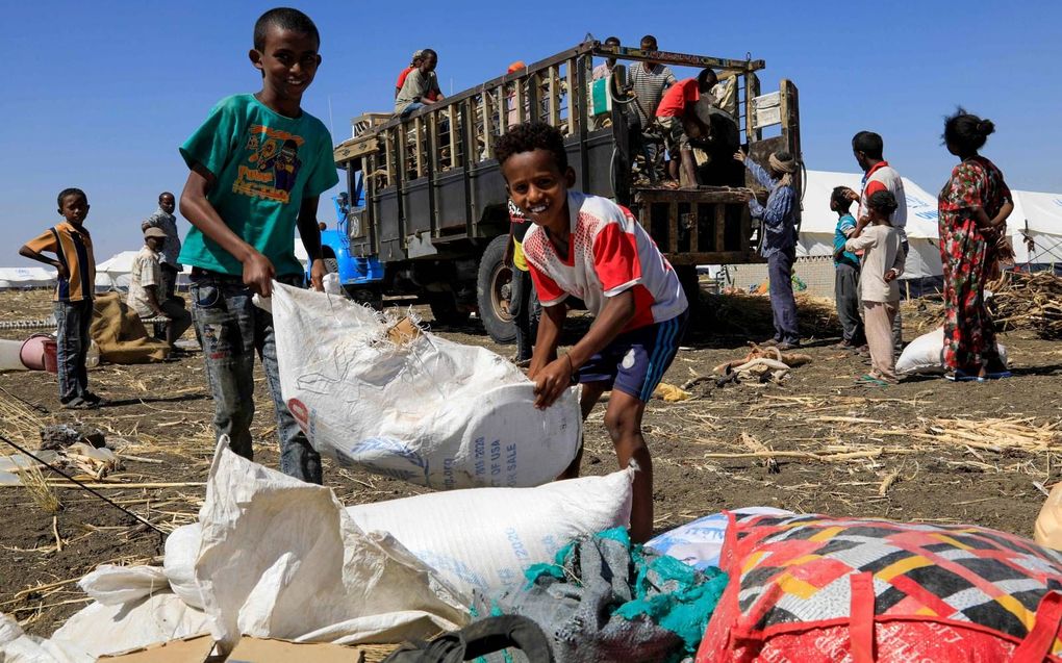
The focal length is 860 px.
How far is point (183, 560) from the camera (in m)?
2.18
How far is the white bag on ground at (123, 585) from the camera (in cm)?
219.9
